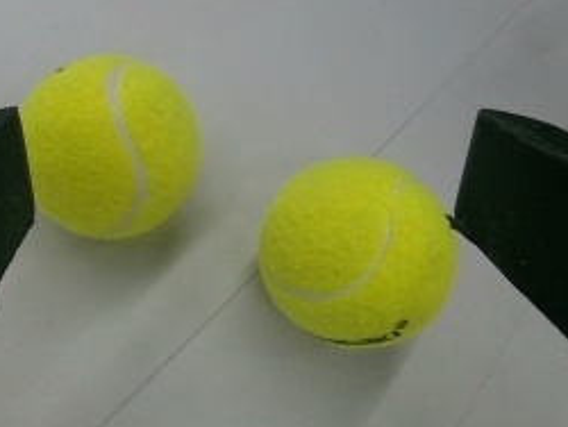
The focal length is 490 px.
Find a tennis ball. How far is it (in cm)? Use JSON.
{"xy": [112, 135], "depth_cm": 15.2}
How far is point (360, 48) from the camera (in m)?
0.28
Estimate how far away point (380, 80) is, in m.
0.27
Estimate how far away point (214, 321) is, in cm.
18.7
